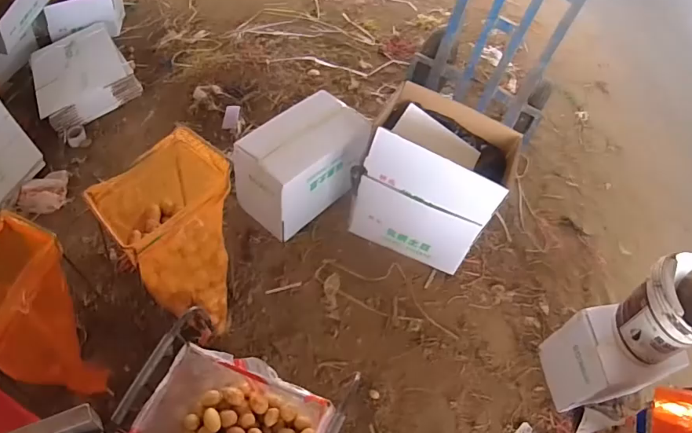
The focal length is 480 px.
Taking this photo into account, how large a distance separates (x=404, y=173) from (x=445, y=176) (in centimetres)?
12.2

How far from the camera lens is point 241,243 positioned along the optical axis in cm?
158.9

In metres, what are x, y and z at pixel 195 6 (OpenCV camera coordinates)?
(-0.864, -1.210, 2.458)

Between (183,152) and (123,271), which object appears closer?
(183,152)

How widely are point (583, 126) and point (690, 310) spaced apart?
1.379 metres

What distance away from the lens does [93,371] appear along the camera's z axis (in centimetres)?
116.9

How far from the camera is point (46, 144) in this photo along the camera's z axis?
1751mm

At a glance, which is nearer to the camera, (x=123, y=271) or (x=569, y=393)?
(x=569, y=393)

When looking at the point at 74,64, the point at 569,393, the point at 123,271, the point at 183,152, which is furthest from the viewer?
the point at 74,64

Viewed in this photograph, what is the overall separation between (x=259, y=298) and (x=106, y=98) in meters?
1.144

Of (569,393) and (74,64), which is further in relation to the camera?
(74,64)

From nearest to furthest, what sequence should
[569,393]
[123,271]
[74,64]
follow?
[569,393]
[123,271]
[74,64]

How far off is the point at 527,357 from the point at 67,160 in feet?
6.256

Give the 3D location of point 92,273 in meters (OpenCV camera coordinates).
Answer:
(-0.869, 0.159, 1.474)

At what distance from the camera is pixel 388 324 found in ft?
4.792

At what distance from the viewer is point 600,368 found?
1.149 m

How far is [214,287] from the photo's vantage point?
4.229 feet

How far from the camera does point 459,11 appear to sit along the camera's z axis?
5.365 feet

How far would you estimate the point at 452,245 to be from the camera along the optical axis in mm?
1456

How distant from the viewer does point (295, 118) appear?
4.911 ft

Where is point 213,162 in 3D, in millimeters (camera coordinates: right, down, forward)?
(-294, -124, 1037)

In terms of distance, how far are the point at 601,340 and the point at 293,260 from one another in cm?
98.5

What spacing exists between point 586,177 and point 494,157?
0.911m
